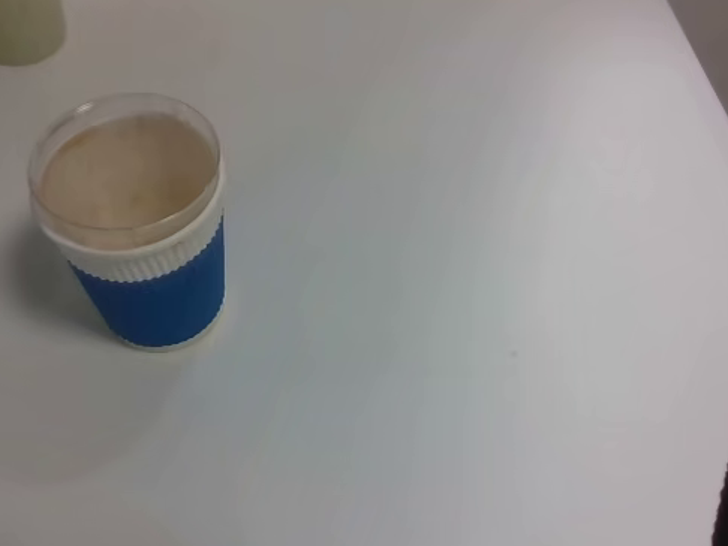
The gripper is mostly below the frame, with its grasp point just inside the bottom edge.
The gripper's remaining advance to be level with the cup near <153, 277> is 22 centimeters.
To line the gripper up with the cup near <153, 277>, it needs to move 7 centimeters left.
